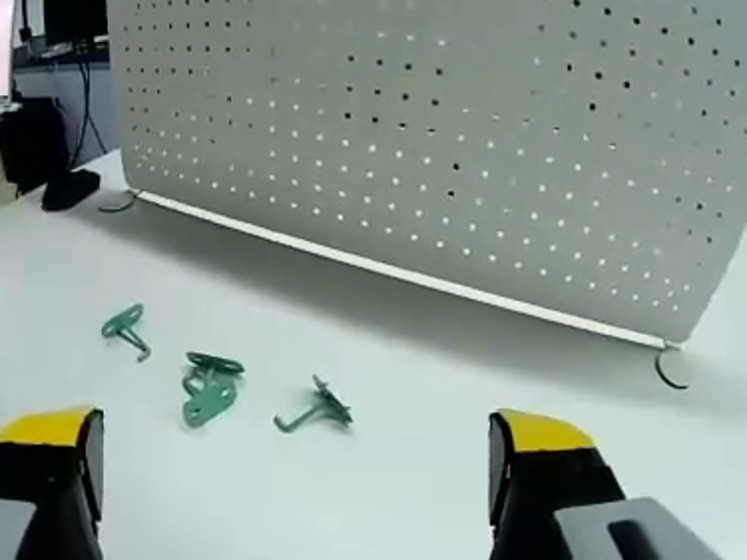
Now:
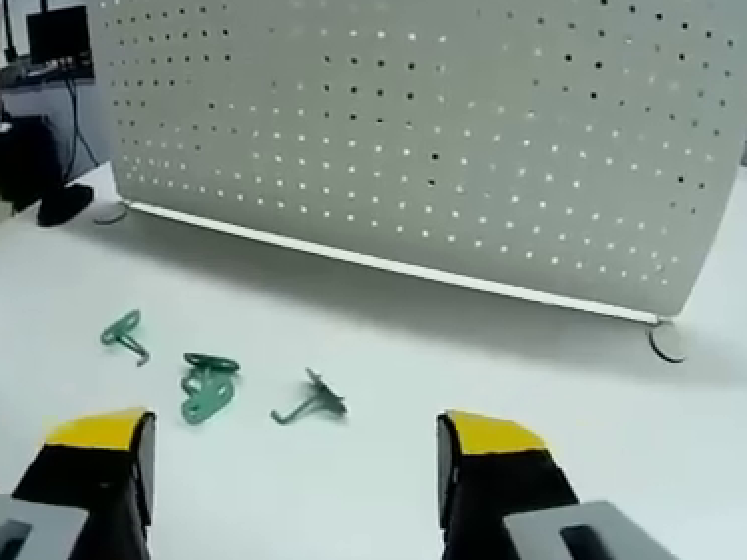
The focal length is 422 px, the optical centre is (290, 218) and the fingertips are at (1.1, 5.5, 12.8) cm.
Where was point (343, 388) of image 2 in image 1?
[348, 398]
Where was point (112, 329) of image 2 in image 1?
[113, 322]
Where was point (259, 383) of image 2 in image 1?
[263, 387]
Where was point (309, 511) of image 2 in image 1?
[310, 522]
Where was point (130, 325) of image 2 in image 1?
[132, 319]
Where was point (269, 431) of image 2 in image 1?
[272, 437]
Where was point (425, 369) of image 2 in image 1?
[432, 382]
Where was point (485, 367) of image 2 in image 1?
[491, 383]
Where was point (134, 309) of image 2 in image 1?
[137, 303]
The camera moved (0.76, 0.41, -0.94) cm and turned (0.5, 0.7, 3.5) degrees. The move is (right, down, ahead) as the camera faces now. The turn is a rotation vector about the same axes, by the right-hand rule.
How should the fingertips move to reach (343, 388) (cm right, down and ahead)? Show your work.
Match in image 1: (348, 398)
Lens distortion: too large to triangulate
Estimated depth ≈ 29.5 cm
Right of the camera ≈ 3.9 cm
Down from the camera ≈ 12.7 cm
From the fingertips = (right, down, depth) − fingertips = (3.9, 12.7, 29.5) − (1.1, 5.5, 12.8) = (2.8, 7.2, 16.7) cm
Between the fingers? no
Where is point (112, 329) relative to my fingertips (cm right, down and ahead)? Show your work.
Match in image 1: (113, 322)
Lens distortion: too large to triangulate
Estimated depth ≈ 33.2 cm
Right of the camera ≈ -15.3 cm
Down from the camera ≈ 9.6 cm
From the fingertips = (right, down, depth) − fingertips = (-15.3, 9.6, 33.2) − (1.1, 5.5, 12.8) = (-16.4, 4.1, 20.4) cm
Between the fingers? no
